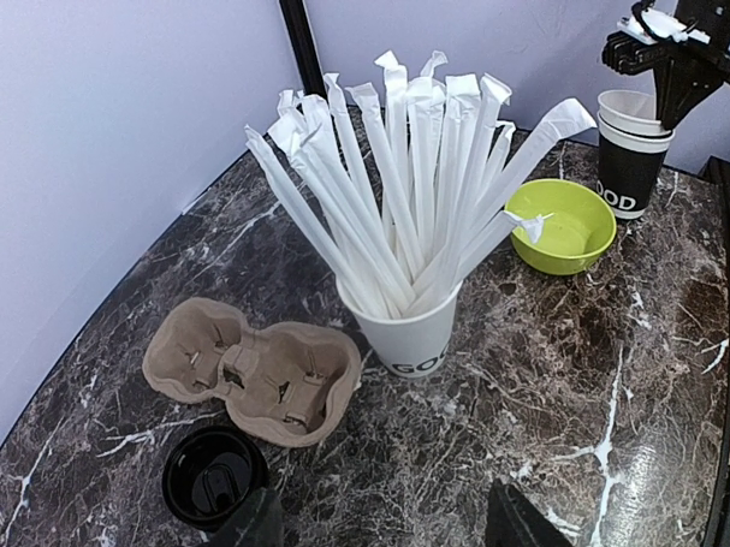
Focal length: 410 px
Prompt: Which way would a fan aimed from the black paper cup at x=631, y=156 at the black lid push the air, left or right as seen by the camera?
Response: Left.

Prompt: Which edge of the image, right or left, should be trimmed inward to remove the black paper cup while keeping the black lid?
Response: Right.

